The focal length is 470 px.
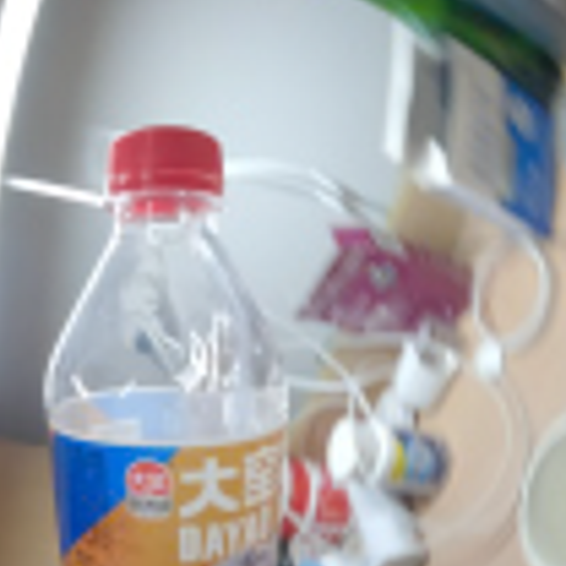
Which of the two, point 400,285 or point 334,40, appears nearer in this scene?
point 400,285

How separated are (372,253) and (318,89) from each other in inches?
10.25

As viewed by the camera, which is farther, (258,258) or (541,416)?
(258,258)

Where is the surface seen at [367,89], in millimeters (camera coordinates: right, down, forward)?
(118, -250, 566)

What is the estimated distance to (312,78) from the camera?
55.0 centimetres

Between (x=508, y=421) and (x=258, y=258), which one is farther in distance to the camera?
(x=258, y=258)

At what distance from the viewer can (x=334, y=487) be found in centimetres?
51.9

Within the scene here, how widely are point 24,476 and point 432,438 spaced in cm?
47.2

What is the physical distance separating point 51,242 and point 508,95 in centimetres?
54.3

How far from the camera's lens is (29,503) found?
17.62 inches

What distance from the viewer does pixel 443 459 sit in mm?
414

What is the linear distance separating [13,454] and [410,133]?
57.5 cm

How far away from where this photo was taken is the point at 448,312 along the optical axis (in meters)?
0.462

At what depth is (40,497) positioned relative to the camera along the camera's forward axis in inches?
18.17

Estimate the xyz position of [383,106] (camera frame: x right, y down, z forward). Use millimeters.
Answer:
(139, -233, 577)

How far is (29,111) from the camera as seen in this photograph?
1.631ft

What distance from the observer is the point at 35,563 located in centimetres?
37.9

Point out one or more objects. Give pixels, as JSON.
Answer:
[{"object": "water bottle", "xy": [165, 476]}]
